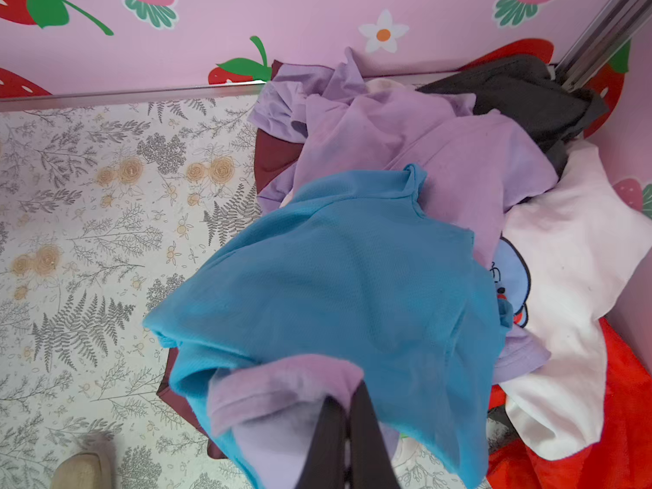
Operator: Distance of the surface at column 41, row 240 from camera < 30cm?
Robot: No
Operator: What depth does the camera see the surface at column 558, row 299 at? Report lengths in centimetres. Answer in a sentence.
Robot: It's roughly 25.7cm from the lens.
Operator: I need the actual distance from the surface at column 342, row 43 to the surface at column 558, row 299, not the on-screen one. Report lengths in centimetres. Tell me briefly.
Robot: About 38.4cm, straight-line.
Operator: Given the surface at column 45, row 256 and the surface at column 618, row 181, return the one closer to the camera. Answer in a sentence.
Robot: I'd say the surface at column 618, row 181.
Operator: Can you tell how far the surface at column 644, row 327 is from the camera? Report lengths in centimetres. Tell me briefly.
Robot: Estimated at 30.5cm.
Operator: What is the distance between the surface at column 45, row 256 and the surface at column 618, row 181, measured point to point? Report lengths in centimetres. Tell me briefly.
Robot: Approximately 80.0cm.
